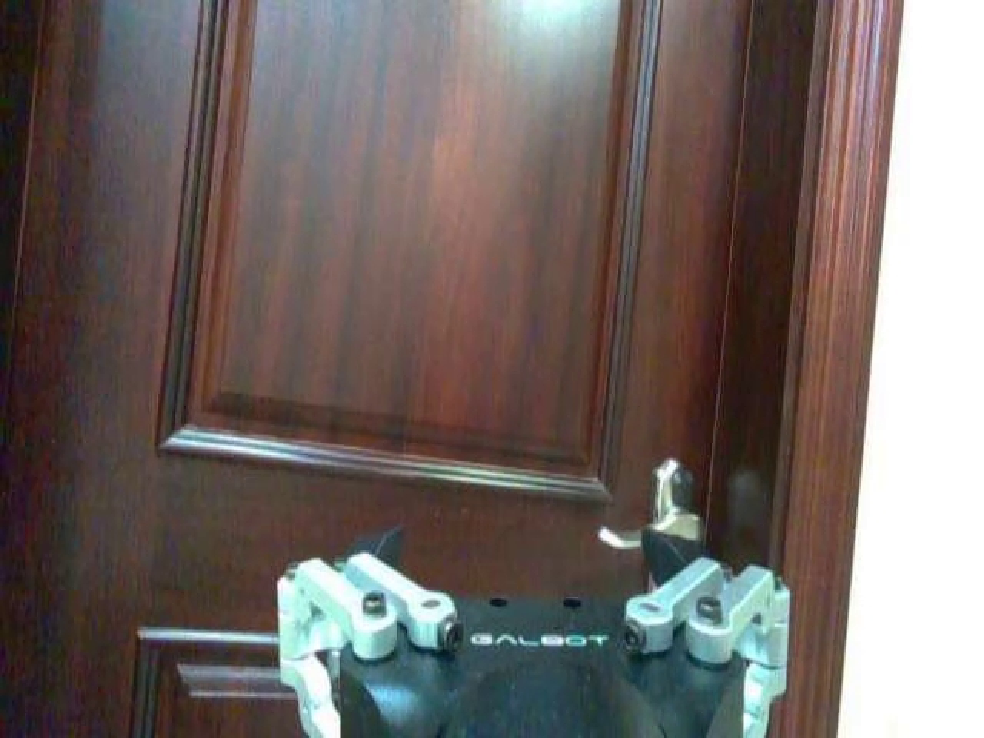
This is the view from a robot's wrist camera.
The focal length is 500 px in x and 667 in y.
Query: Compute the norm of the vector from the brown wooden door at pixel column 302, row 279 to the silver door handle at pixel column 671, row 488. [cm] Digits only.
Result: 42.1
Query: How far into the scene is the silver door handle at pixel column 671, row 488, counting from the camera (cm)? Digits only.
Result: 55.1
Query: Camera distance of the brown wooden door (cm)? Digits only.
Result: 47.5
